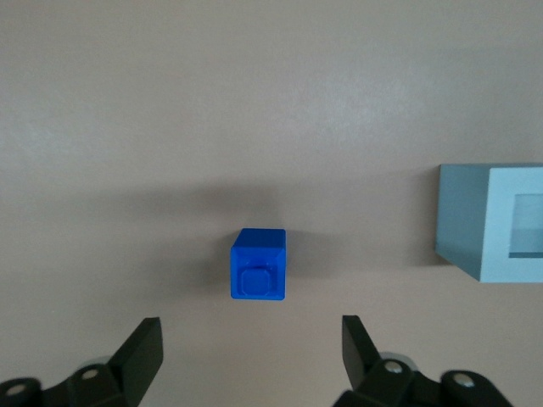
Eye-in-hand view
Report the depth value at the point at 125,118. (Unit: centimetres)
Approximately 31.7 centimetres.

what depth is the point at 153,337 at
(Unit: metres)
Somewhere near 0.133 metres.

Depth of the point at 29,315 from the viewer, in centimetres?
Maybe 35.6 centimetres.

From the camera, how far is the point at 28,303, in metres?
I'd estimate 0.353 metres.

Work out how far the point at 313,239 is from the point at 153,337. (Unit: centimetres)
Best guess: 22.0 centimetres.

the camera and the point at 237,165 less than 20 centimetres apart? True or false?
False

